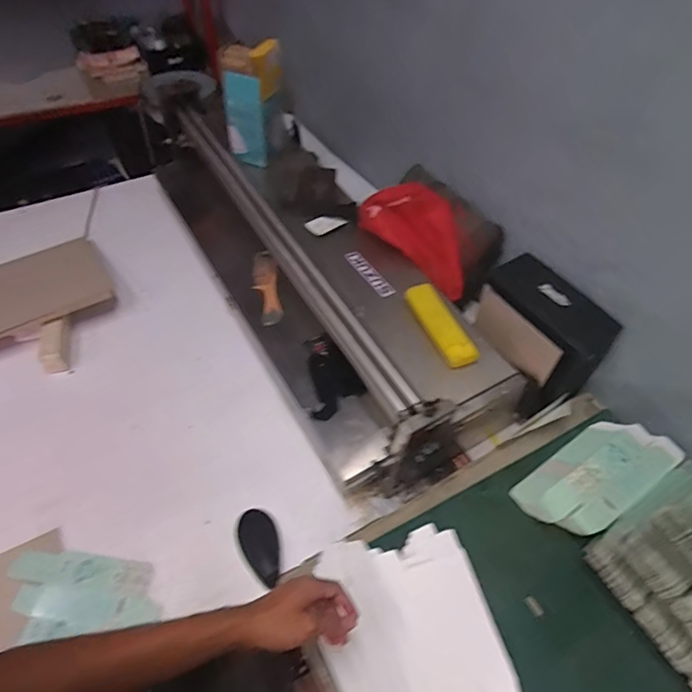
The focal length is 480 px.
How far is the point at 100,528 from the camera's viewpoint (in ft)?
2.794

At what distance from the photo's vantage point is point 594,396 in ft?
3.063

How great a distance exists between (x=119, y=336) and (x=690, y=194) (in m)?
1.115

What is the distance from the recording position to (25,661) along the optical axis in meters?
0.412

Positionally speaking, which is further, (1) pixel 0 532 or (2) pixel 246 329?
(2) pixel 246 329

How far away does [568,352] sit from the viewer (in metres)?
0.853

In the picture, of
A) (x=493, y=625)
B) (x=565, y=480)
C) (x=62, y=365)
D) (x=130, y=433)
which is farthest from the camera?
(x=62, y=365)

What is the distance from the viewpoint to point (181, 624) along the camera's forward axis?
1.544 ft

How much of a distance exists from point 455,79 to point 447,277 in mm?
809

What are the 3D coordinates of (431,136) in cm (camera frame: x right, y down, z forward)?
(27.9, -68.7, 156.1)

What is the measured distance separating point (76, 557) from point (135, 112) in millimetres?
1763

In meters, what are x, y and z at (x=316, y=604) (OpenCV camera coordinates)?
(-0.034, 0.300, 0.554)

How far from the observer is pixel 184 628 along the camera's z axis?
46.9 cm

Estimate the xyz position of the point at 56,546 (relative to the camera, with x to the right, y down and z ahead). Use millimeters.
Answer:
(-491, 340, 809)

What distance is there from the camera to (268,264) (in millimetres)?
1080

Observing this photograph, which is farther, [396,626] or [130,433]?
[130,433]

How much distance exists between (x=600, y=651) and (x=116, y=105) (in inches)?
87.49

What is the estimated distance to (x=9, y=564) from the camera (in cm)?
79.0

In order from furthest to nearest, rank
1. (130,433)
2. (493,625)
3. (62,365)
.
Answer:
(62,365)
(130,433)
(493,625)

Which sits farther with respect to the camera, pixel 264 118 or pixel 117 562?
pixel 264 118

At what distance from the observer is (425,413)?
69.3cm

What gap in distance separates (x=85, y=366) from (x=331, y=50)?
991 millimetres

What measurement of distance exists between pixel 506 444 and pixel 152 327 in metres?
0.811
